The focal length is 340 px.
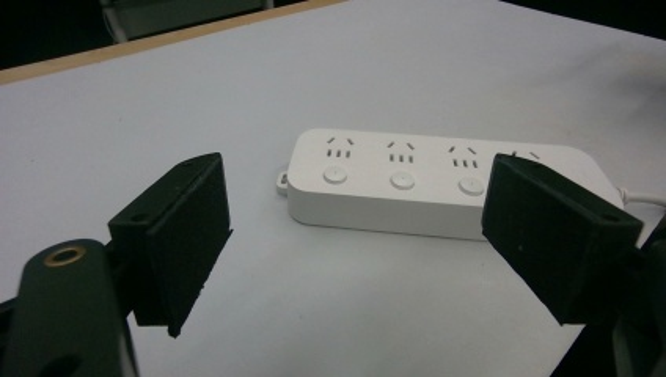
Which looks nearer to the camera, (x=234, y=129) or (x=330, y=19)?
(x=234, y=129)

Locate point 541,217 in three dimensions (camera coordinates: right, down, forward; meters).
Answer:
(0.051, 0.007, 0.082)

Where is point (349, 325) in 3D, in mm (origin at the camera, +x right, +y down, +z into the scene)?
(9, 72, 179)

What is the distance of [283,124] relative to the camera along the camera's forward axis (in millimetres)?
314

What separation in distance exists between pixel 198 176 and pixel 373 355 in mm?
129

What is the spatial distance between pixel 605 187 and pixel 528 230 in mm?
170

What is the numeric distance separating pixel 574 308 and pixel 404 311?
0.12 meters

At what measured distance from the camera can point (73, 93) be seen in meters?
0.36

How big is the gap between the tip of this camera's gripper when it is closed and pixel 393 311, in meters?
0.11

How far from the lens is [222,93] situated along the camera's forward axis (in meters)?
0.36

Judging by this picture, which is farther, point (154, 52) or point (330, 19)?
point (330, 19)

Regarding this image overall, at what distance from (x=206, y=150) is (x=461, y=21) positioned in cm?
44.3

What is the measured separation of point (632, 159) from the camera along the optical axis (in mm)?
276

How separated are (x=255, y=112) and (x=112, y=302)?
0.956 feet

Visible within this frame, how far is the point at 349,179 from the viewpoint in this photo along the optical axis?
0.22 m

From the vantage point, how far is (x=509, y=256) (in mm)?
94

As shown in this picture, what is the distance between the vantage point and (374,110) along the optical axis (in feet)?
1.09

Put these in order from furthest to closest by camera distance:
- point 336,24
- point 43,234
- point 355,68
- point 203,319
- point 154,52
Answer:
point 336,24 > point 154,52 > point 355,68 > point 43,234 > point 203,319

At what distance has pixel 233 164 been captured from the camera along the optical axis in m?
0.27

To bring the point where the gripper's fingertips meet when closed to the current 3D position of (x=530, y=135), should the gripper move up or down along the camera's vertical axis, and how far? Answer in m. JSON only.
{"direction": "up", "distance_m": 0.042}

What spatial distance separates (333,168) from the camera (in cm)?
22.1

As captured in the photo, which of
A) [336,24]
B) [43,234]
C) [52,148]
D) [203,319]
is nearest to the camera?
[203,319]

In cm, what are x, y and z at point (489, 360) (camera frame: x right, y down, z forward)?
(7.7, 8.4, 16.7)

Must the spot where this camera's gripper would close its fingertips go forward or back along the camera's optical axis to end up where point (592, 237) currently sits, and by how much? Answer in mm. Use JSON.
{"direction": "back", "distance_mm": 39}

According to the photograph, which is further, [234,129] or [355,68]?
[355,68]

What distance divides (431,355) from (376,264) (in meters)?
0.06

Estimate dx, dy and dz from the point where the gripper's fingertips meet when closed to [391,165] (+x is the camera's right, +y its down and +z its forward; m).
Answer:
(0.034, -0.011, 0.119)
